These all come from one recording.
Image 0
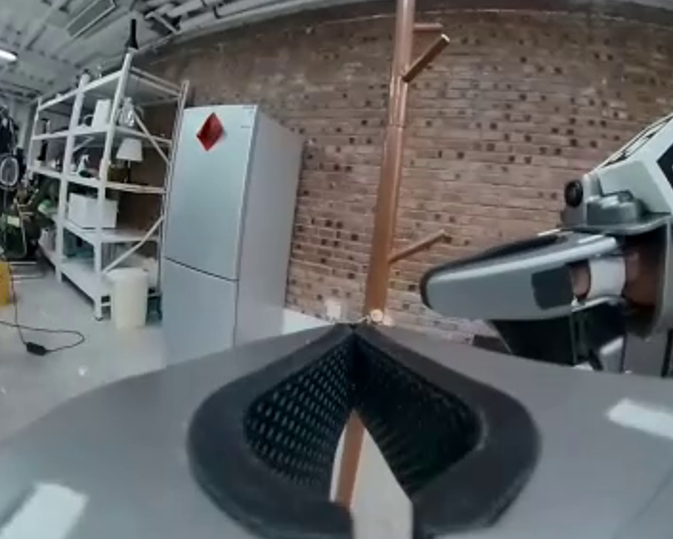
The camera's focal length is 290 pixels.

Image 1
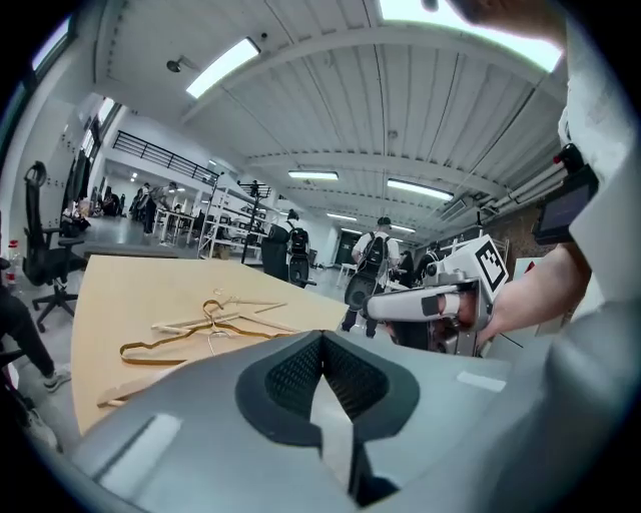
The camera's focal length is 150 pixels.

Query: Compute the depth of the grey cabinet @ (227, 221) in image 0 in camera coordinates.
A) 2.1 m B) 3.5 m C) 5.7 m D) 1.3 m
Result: D
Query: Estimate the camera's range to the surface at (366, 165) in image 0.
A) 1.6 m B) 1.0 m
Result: A
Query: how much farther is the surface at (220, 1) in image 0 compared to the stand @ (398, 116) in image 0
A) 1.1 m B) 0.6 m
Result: A
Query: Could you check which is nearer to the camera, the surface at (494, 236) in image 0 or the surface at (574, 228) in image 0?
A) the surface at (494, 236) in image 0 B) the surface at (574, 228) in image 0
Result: B
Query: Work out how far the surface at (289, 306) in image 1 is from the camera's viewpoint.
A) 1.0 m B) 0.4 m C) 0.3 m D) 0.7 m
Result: D
